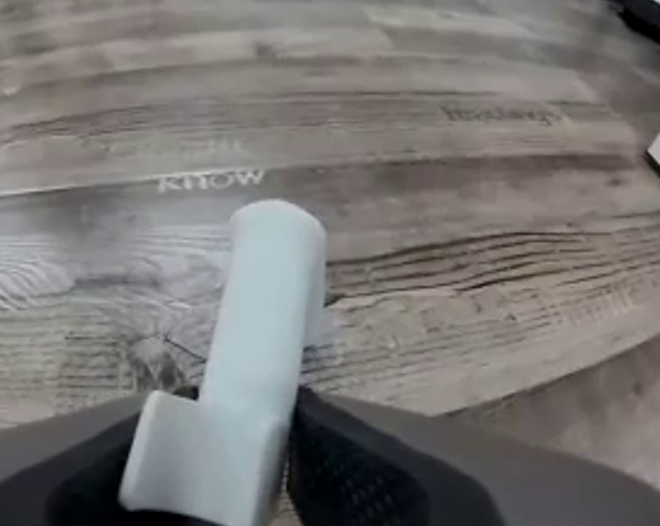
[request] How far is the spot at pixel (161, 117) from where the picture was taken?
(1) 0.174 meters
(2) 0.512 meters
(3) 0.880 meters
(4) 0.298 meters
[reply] 4
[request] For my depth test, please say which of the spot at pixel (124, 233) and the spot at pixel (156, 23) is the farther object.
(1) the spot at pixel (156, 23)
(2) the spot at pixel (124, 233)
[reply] 1
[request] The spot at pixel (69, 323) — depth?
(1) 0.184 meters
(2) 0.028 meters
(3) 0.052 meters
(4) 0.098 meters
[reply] 1
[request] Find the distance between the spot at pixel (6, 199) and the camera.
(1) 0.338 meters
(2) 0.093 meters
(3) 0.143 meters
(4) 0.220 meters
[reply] 4
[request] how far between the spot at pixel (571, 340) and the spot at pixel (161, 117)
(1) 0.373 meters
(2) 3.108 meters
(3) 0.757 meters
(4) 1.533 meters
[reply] 1
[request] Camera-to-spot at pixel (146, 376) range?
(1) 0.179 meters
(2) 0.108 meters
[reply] 1
